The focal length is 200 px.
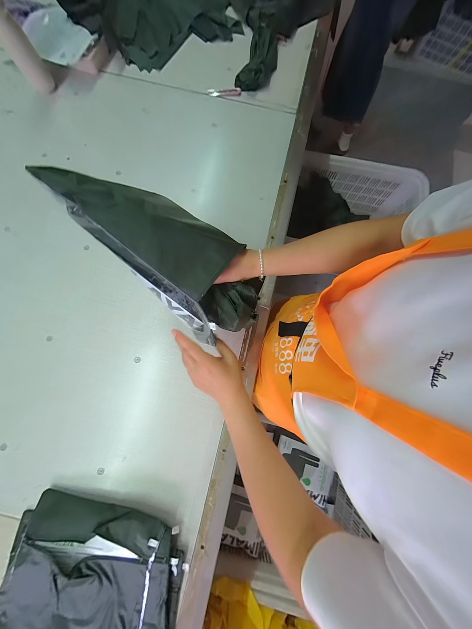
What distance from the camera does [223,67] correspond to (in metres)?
0.675

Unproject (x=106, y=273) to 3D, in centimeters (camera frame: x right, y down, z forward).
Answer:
(-32.3, -10.2, 50.9)

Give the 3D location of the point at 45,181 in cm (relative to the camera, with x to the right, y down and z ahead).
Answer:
(-21.4, -15.0, 22.9)

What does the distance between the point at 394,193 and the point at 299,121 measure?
106.7 cm

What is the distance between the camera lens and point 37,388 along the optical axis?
1.571 ft

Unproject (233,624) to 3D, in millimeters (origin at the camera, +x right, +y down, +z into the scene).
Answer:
(-10, 1084, 713)

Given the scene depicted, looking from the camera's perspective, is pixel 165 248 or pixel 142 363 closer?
pixel 165 248

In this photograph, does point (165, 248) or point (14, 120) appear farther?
point (14, 120)

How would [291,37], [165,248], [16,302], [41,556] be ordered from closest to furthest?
[165,248]
[41,556]
[16,302]
[291,37]

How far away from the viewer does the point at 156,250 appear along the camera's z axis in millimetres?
274

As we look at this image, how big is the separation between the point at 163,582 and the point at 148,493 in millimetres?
146

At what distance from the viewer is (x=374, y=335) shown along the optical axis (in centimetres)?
19.5

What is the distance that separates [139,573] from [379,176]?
1867 mm

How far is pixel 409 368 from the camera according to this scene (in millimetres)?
158

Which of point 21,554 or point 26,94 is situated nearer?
point 21,554

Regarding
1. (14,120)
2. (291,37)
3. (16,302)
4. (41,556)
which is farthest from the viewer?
(291,37)

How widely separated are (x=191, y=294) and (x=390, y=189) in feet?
5.268

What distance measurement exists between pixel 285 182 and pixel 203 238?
0.456m

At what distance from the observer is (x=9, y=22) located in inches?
19.54

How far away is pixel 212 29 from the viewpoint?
0.694 m

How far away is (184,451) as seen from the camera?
457 mm

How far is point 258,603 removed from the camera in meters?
0.708

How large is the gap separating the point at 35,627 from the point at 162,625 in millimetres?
236
